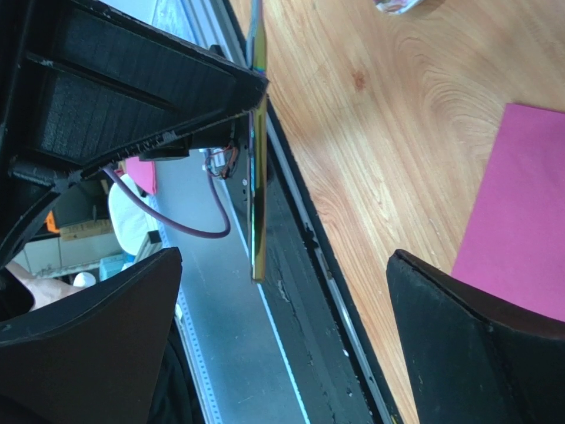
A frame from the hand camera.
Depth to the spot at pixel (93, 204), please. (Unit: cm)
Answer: 373.2
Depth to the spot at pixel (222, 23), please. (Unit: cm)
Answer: 47.6
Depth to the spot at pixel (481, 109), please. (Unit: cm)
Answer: 23.1
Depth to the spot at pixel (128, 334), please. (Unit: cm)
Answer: 10.1
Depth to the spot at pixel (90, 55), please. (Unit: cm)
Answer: 13.2
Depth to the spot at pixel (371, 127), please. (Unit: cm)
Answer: 30.5
